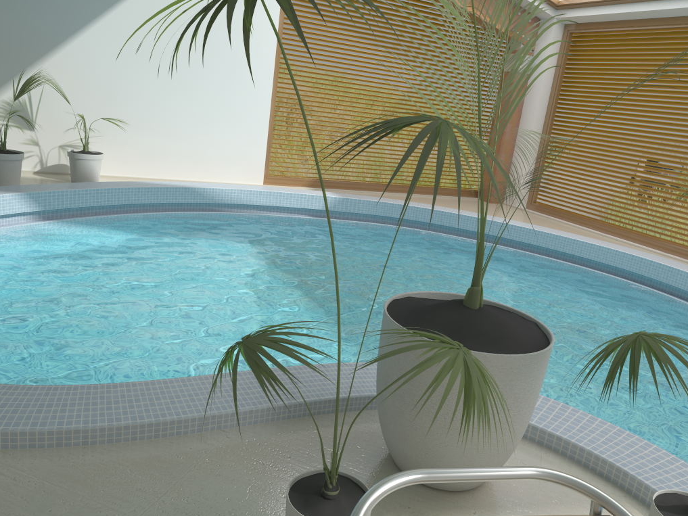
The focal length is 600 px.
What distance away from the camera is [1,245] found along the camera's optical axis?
212 inches

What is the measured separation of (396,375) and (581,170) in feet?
27.6

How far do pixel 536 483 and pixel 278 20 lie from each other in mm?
7396

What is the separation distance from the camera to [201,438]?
2.46 metres

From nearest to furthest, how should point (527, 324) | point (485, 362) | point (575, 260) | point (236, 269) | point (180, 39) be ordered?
point (180, 39)
point (485, 362)
point (527, 324)
point (236, 269)
point (575, 260)

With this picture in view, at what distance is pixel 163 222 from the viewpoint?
277 inches

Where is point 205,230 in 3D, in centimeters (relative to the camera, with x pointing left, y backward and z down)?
(159, -689, -31)

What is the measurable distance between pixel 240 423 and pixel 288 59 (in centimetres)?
743

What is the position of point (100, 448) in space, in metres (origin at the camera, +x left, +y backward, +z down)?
(0.94, -2.31, 0.73)

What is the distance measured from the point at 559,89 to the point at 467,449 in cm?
886

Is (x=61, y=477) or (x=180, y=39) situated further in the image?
(x=61, y=477)

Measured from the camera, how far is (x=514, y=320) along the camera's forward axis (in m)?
2.34

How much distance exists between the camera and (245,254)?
6.16 m

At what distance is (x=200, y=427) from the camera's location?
249cm

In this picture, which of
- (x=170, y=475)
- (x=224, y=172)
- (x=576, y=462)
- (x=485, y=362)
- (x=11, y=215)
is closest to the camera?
(x=485, y=362)

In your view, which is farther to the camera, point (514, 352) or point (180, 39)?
point (514, 352)

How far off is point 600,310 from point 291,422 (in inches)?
167

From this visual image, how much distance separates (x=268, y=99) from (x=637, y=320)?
5.59 metres

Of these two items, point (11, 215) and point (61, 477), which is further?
point (11, 215)

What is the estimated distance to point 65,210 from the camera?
21.7 feet

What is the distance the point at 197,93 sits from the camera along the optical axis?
813cm

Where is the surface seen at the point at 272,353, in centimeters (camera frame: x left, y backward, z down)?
(47, -395, 63)

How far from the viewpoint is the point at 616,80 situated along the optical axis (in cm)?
903
